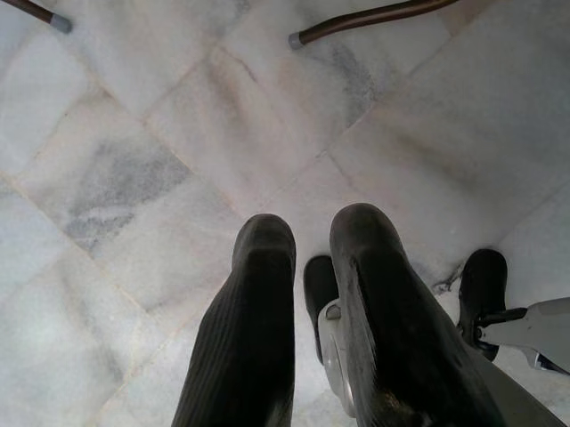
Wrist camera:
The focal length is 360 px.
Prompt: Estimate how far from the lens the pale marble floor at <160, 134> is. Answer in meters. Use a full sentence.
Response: Relative to the camera, the pale marble floor at <160, 134> sits at a depth of 0.664 meters.

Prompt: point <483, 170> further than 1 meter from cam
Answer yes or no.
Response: no

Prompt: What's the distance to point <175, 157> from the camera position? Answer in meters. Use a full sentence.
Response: Point <175, 157> has a depth from the camera of 0.662 meters.

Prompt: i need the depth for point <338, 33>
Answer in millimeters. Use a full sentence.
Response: The range from the camera to point <338, 33> is 652 millimeters.

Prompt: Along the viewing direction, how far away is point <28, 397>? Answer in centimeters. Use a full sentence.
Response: The z-distance from the camera to point <28, 397> is 67.6 centimeters.

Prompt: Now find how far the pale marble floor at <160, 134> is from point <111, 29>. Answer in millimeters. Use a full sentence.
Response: Between point <111, 29> and the pale marble floor at <160, 134>, the distance is 218 millimeters.

